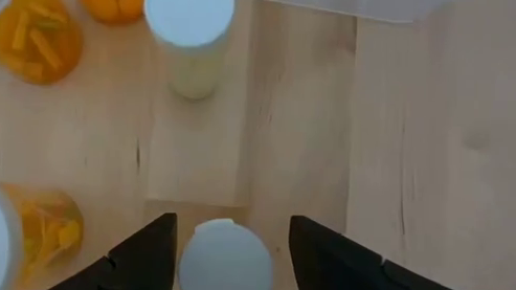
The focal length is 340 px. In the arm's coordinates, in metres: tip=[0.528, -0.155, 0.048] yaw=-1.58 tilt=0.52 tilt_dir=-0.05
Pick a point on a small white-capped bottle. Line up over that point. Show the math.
Small white-capped bottle: at (225, 270)
Spot straight below the gripper: (239, 234)
Error right in the picture ≈ -0.007 m
Error up in the picture ≈ -0.009 m
Picture right, in the arm's axes = (cos(yaw), sin(yaw)) = (cos(-1.58), sin(-1.58)) = (-0.009, -1.000)
Picture up, in the arm's axes = (-sin(yaw), cos(yaw)) = (1.000, -0.009)
Move = error right * picture right + error up * picture up = -0.007 * (-0.009, -1.000) + (-0.009) * (1.000, -0.009) = (-0.009, 0.007) m
New position = tip + move = (0.528, -0.155) + (-0.009, 0.007) = (0.519, -0.148) m
Distance to move = sqrt((-0.009)^2 + 0.007^2) = 0.011 m
Already lined up (within 0.02 m)? 0.011 < 0.02, so yes
